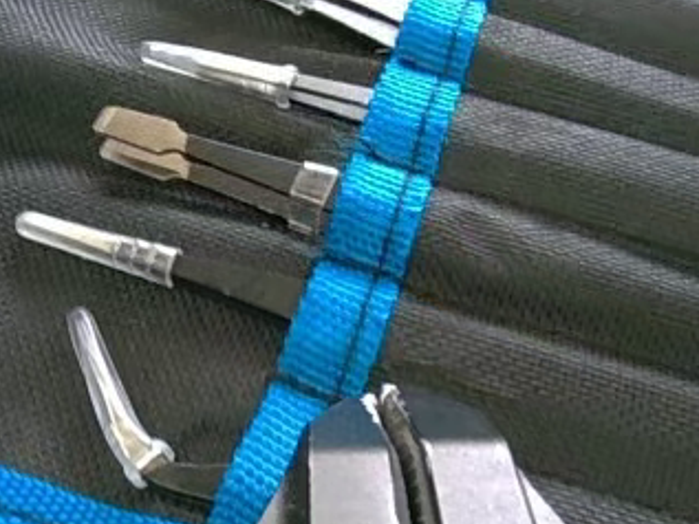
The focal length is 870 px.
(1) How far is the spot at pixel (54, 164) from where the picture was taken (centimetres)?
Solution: 12.3
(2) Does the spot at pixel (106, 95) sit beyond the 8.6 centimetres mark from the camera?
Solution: Yes.
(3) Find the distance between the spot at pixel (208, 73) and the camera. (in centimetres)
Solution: 13.5
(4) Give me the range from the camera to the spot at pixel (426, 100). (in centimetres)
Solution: 13.3
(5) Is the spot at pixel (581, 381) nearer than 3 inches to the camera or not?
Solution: No.
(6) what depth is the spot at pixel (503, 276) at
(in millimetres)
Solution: 118
